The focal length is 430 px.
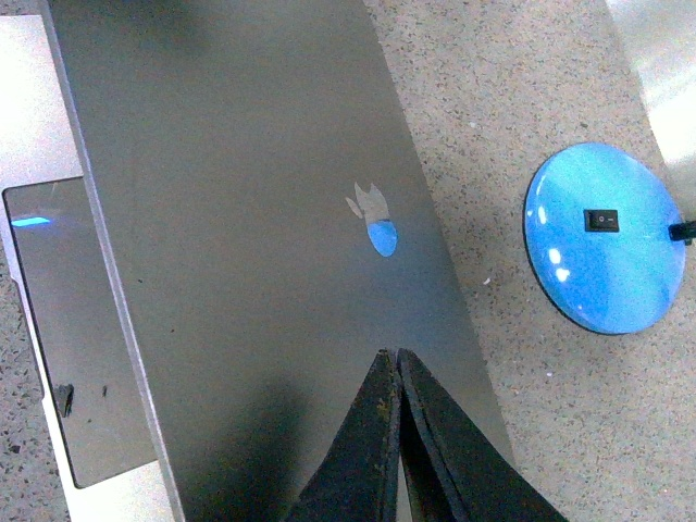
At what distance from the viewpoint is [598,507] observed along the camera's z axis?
276mm

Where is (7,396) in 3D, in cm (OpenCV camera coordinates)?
(-14.9, 5.7, 18.7)

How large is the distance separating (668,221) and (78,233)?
37.0 cm

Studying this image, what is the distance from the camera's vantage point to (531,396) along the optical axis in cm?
27.4

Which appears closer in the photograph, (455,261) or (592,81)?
(455,261)

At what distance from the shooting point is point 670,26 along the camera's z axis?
368 millimetres

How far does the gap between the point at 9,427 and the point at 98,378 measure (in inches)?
1.59

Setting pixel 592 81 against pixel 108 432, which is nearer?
pixel 108 432

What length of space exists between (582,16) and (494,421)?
0.34 m

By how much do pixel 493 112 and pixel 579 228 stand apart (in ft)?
0.33

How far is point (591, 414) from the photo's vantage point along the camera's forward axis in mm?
287

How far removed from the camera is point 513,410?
0.27m

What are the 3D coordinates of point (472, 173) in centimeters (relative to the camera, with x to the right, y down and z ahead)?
(8.3, -6.2, 28.9)

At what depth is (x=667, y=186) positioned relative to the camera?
35.6 cm

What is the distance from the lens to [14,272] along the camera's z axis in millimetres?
191

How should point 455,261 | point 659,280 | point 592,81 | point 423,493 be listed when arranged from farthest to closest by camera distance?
point 592,81, point 659,280, point 455,261, point 423,493

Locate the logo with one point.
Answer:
(375, 223)

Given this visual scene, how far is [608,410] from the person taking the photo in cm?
29.3
